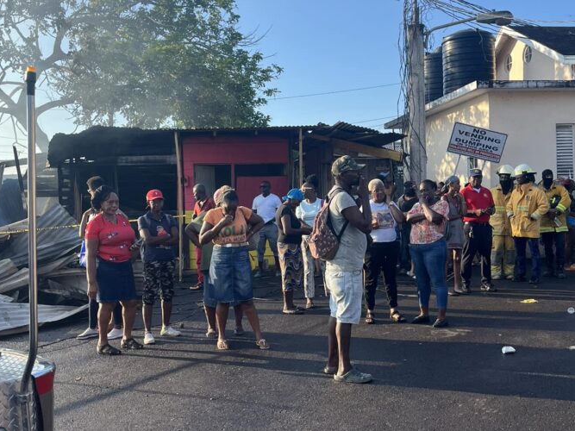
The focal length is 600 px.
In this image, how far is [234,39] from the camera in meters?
21.4

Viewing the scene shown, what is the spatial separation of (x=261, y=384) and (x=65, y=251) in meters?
5.68

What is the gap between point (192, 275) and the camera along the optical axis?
12.8 metres

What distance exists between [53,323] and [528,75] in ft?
44.8

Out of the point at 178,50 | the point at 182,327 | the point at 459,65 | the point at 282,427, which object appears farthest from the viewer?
the point at 178,50

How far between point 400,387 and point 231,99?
53.1 ft

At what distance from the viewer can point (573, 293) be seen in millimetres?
9091

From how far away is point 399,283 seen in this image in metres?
10.7

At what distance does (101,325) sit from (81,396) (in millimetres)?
1333

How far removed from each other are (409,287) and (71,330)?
542 cm

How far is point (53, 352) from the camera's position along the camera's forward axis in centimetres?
694

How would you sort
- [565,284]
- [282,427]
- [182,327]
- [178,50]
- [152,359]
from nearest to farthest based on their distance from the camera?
1. [282,427]
2. [152,359]
3. [182,327]
4. [565,284]
5. [178,50]

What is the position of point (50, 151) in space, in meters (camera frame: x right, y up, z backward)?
(-5.06, 1.37, -13.01)

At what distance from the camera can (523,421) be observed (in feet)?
14.0

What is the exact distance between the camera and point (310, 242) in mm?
5484

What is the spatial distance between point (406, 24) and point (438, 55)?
6044mm

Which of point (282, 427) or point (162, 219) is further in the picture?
point (162, 219)

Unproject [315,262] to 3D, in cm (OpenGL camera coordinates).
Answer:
(49, -84, -1070)

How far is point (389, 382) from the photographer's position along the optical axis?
5.27 metres

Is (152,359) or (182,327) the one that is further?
(182,327)

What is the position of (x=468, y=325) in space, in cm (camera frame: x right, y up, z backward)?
(220, -134, -724)

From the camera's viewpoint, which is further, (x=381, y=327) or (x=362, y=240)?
(x=381, y=327)

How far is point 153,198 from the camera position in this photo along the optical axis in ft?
23.2
